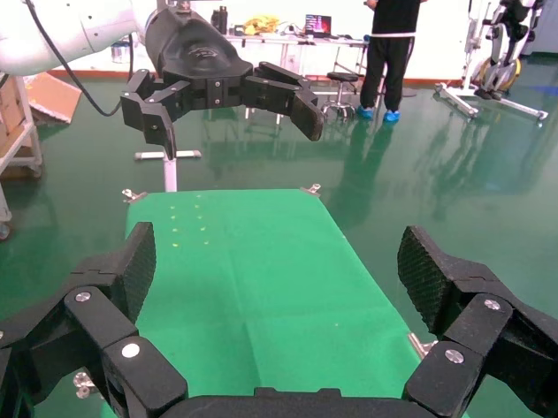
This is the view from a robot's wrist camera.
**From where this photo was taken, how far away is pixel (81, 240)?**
181.2 centimeters

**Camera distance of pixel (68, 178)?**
229.8 centimeters

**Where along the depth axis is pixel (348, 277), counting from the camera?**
91.0 centimeters

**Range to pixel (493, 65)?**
430.2 centimeters

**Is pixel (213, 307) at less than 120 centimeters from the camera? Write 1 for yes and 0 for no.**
1

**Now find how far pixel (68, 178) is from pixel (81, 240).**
68.4 centimeters

